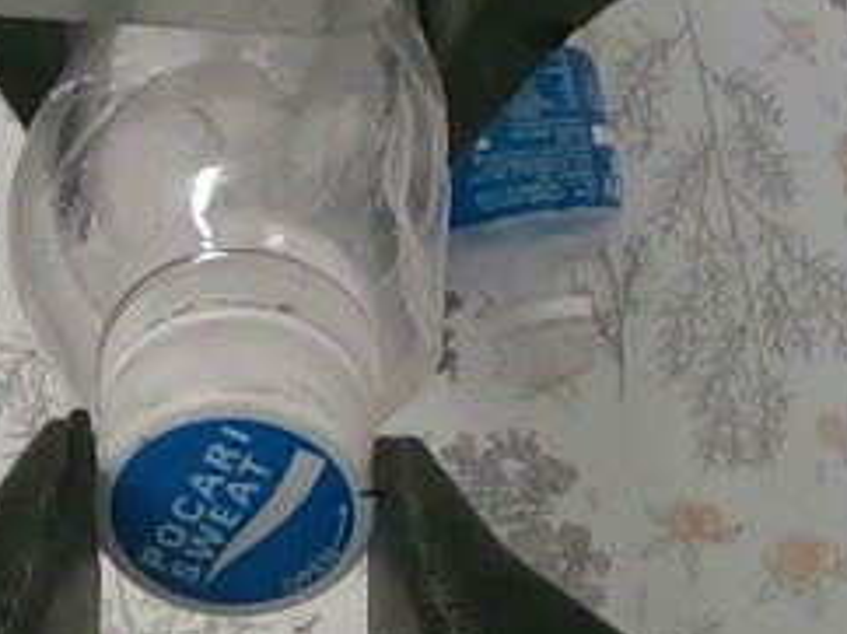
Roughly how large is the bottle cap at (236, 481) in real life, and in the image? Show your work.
Real span ~ 3.1 cm
Edge pixels: (236, 302), (236, 611)
Span in the image = 611 - 302 = 309 px
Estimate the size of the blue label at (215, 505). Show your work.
Real span ~ 2.3 cm
Edge pixels: (132, 463), (338, 567)
Span in the image = sqrt((338 - 132)**2 + (567 - 463)**2) = 231 px
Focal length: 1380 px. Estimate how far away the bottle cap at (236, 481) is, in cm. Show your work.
Distance from the camera = focal length * real span / span in the image = 1380 * 3.1 / 309 = 13.8 cm
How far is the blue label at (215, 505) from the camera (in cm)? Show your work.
Distance from the camera = focal length * real span / span in the image = 1380 * 2.3 / 231 = 13.7 cm
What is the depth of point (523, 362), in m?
0.418
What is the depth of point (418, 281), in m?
0.183
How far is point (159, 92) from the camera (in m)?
0.172
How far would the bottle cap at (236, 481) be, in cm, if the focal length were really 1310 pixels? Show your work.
Distance from the camera = focal length * real span / span in the image = 1310 * 3.1 / 309 = 13.1 cm
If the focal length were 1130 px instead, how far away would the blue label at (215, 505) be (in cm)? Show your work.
Distance from the camera = focal length * real span / span in the image = 1130 * 2.3 / 231 = 11.3 cm
